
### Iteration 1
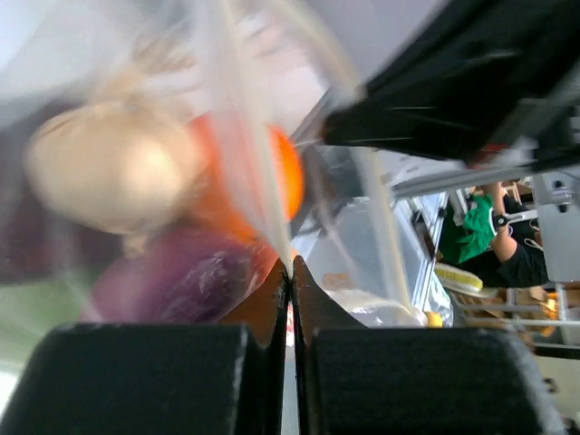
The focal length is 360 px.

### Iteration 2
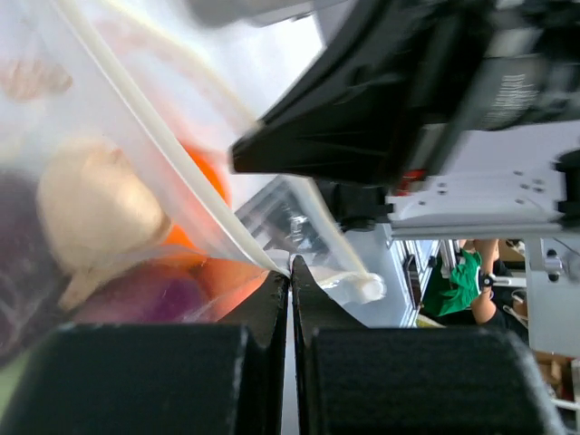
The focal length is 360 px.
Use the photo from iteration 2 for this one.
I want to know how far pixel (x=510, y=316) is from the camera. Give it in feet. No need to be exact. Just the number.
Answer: 5
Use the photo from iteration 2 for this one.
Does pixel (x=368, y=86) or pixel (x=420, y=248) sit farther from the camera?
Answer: pixel (x=420, y=248)
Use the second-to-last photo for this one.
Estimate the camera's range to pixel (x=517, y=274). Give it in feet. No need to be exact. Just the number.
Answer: 5
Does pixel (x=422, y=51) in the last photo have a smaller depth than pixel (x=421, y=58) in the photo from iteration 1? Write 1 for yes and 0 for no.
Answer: 1
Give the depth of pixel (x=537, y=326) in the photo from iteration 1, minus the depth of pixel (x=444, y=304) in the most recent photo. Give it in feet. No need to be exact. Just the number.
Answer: 8
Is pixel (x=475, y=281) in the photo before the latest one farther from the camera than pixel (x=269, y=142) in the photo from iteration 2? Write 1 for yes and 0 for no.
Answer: 1
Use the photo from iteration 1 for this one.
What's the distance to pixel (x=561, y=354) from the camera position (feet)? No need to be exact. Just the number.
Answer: 12
